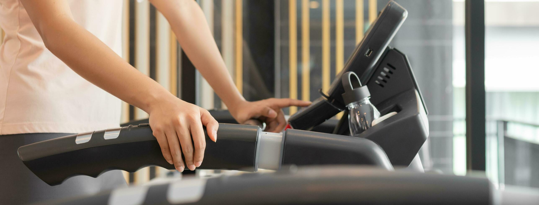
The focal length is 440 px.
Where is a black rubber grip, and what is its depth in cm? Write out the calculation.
Location: (135, 153)
Edge pixels: (22, 159), (255, 146)
Span in pixels = √((255 - 22)² + (159 - 146)²) = 233 px
True span ≈ 33.8 cm
Depth = focal length · true span / span in pixels = 440 · 33.8 / 233 = 63.8 cm
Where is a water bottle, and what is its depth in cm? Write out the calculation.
Location: (358, 104)
Edge pixels: (350, 71), (364, 130)
Span in pixels = √((364 - 350)² + (130 - 71)²) = 61 px
True span ≈ 10.9 cm
Depth = focal length · true span / span in pixels = 440 · 10.9 / 61 = 78.6 cm
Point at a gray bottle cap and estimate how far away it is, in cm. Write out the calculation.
Location: (353, 88)
Edge pixels: (346, 72), (358, 100)
Span in pixels = √((358 - 346)² + (100 - 72)²) = 30 px
True span ≈ 5.6 cm
Depth = focal length · true span / span in pixels = 440 · 5.6 / 30 = 82.1 cm
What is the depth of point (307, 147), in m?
0.642
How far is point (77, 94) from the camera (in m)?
0.973
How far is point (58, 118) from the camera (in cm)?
92.7
